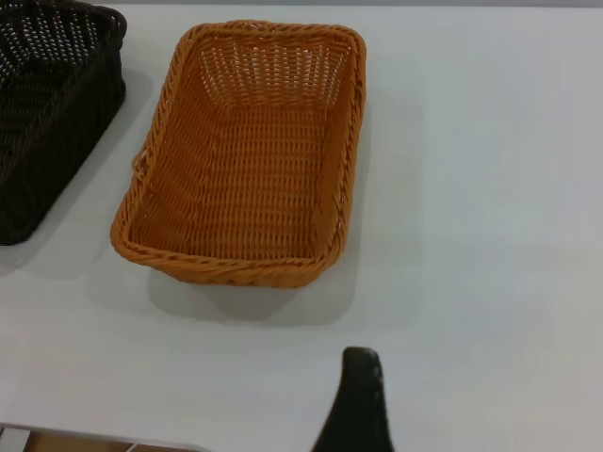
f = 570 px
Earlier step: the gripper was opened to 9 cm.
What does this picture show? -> A white table seen from above with an orange-brown woven basket, part of a black woven basket at the left, and a dark gripper part at the bottom edge.
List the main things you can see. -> Two woven baskets, a white table, part of a gripper
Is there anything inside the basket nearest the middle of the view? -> No, it is empty.
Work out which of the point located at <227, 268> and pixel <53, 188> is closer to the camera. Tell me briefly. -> the point located at <227, 268>
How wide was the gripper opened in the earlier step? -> 9 cm
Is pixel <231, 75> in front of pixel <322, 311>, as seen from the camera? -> no
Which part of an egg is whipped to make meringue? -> The egg white
